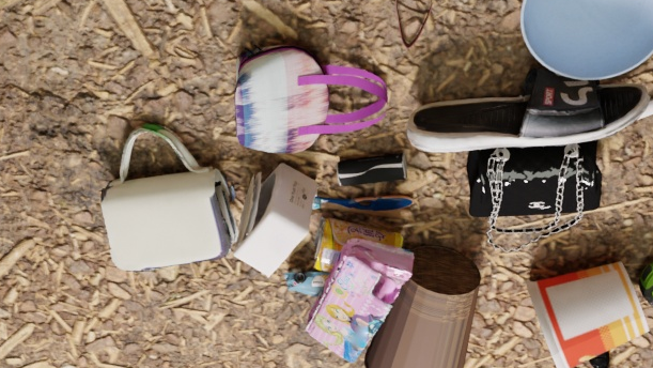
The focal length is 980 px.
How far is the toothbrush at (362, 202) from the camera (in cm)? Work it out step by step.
Opposite edges: (312, 203), (412, 203)
Real span across the view ≈ 12.3 cm
Span in the image = 412 − 312 = 100 px
Depth = focal length × real span / span in the image = 980 × 12.3 / 100 = 120.5 cm
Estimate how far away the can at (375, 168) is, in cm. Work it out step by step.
Opposite edges: (337, 173), (406, 165)
Real span across the view ≈ 8.2 cm
Span in the image = √((406 − 337)² + (173 − 165)²) = 69 px
Depth = focal length × real span / span in the image = 980 × 8.2 / 69 = 116.5 cm
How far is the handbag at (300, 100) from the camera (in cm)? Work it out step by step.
Opposite edges: (234, 100), (388, 100)
Real span across the view ≈ 17.2 cm
Span in the image = 388 − 234 = 154 px
Depth = focal length × real span / span in the image = 980 × 17.2 / 154 = 109.5 cm
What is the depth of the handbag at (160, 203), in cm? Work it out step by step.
Opposite edges: (149, 123), (149, 269)
Real span across the view ≈ 17.7 cm
Span in the image = 269 − 123 = 146 px
Depth = focal length × real span / span in the image = 980 × 17.7 / 146 = 118.8 cm
